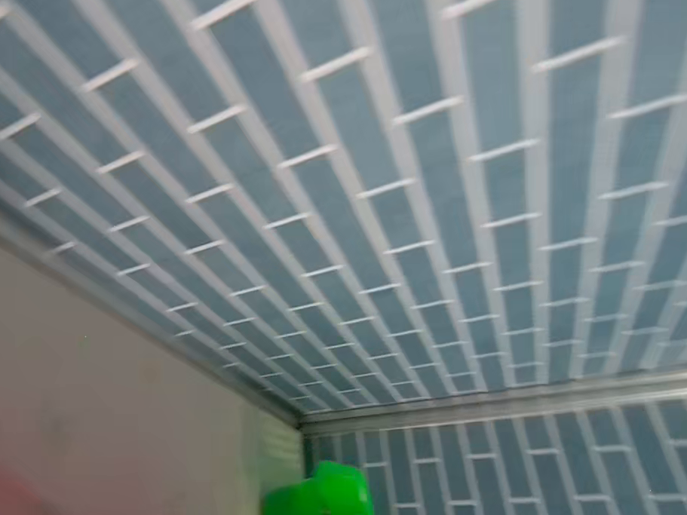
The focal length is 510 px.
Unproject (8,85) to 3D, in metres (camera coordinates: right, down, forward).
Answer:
(-0.214, -0.105, 0.284)

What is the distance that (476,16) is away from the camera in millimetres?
311

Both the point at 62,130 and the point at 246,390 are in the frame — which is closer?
the point at 62,130

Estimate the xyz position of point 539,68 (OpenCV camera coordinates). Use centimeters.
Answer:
(10.8, -10.4, 35.3)

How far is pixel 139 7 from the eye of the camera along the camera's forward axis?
266 millimetres

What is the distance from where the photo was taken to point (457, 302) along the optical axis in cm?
62.5

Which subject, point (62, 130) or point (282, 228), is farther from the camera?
point (282, 228)

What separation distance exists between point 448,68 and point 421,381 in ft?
1.90

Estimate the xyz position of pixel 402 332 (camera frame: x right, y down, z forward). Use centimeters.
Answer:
(6.4, 8.9, 67.8)

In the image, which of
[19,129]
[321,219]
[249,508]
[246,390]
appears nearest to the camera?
[19,129]

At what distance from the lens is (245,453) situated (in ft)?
2.35

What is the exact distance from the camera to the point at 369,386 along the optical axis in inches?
33.30

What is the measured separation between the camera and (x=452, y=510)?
87.2cm

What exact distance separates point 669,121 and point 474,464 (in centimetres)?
61.8

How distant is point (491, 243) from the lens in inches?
20.89

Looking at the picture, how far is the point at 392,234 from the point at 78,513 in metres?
0.36

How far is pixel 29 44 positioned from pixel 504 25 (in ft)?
0.89

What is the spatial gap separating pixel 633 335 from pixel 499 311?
20.0cm

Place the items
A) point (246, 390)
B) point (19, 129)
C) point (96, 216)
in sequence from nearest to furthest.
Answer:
point (19, 129) < point (96, 216) < point (246, 390)

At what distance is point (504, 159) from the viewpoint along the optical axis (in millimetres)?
425

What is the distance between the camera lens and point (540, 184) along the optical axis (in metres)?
0.46

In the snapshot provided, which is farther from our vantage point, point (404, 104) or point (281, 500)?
point (281, 500)

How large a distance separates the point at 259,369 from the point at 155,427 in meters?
0.23
